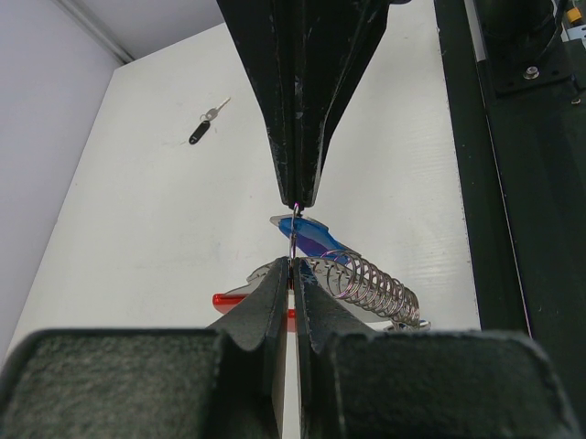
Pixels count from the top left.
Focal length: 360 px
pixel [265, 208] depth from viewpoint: 472 mm
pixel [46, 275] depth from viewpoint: 620 mm
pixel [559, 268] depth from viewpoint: 301 mm
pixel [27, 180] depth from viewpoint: 645 mm
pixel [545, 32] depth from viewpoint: 382 mm
